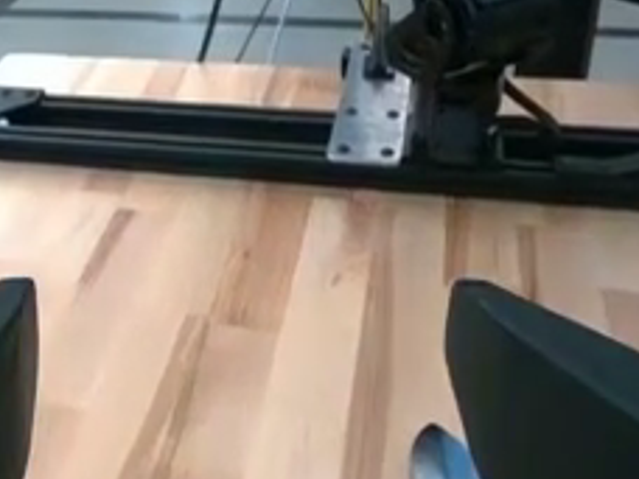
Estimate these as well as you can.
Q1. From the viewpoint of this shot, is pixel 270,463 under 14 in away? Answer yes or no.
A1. no

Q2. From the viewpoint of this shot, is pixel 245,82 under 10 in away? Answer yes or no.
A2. no

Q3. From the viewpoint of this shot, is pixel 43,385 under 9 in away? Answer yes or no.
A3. no

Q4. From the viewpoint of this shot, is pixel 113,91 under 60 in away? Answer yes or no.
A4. yes

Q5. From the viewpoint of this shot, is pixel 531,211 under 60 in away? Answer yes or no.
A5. yes

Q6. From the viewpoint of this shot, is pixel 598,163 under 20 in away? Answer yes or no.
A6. no

